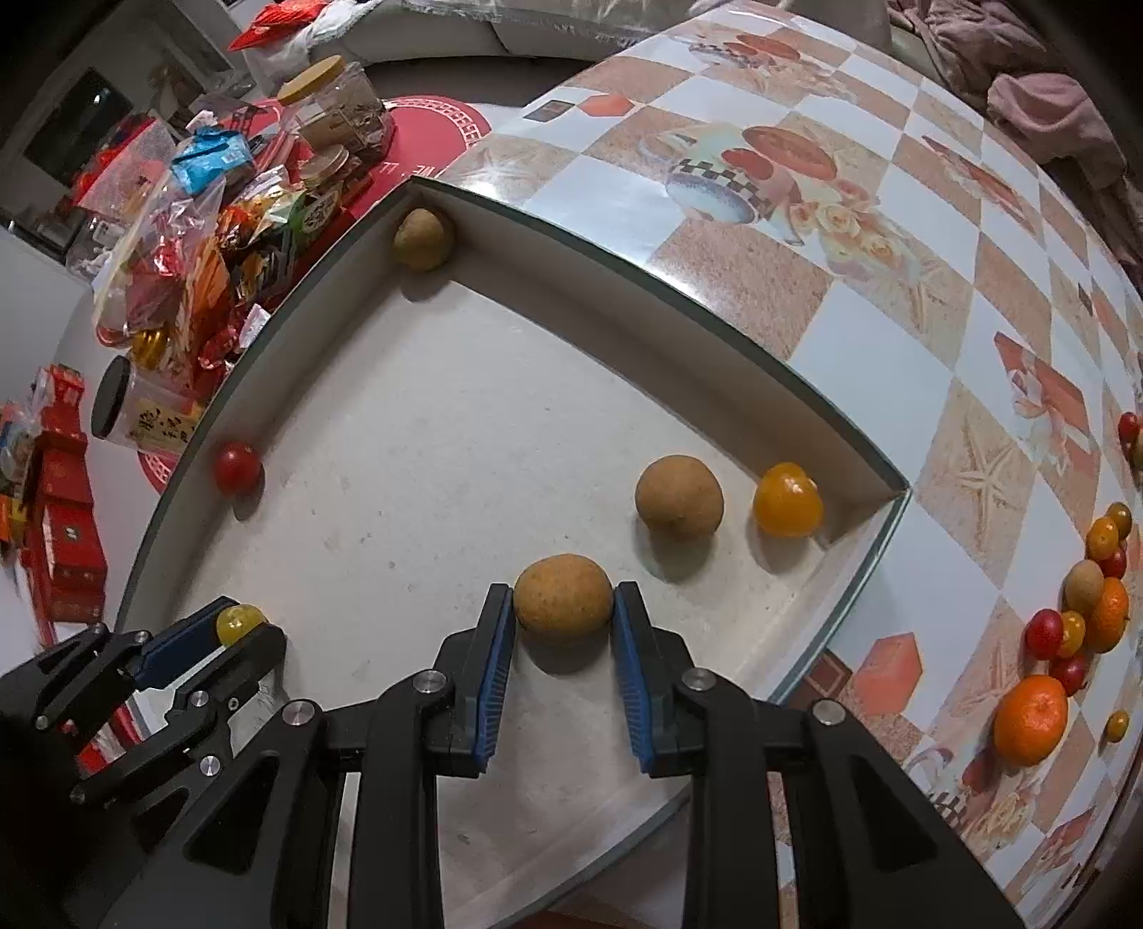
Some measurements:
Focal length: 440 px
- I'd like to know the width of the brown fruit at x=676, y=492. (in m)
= 0.025
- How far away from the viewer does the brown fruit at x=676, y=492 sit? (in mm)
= 111
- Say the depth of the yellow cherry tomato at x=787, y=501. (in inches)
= 4.4
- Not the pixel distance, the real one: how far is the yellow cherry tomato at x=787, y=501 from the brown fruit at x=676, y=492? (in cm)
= 3.3
